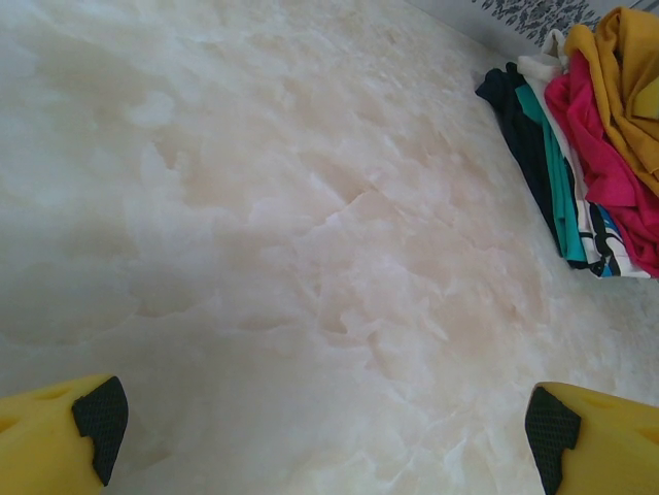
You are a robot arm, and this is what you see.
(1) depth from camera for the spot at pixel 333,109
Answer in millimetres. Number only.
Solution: 256
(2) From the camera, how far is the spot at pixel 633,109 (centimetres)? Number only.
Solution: 33.7
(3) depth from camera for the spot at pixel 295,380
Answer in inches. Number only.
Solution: 6.1
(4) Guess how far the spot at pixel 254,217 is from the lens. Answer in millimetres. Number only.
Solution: 180
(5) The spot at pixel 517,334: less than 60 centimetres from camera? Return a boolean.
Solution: True
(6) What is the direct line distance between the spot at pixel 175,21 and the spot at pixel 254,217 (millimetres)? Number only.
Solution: 117
